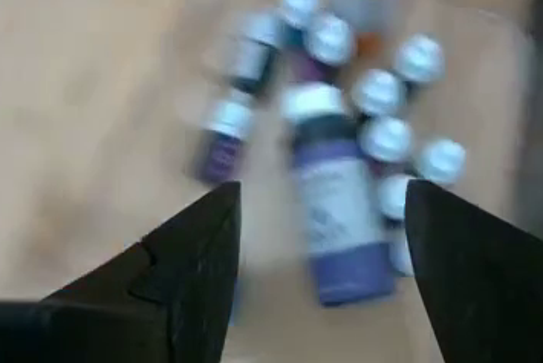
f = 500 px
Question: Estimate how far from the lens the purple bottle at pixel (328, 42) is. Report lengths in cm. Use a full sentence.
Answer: The z-distance from the camera to the purple bottle at pixel (328, 42) is 22.2 cm.

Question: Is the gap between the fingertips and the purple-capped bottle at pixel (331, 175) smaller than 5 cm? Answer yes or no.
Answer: No.

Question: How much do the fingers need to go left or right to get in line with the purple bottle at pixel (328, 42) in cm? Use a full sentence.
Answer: The side offset from the fingertips to the purple bottle at pixel (328, 42) works out to 1.8 cm to the right.

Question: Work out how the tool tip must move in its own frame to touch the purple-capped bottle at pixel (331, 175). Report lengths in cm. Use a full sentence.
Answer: Shift 1.7 cm to the right, 3.7 cm down and 8.7 cm forward.

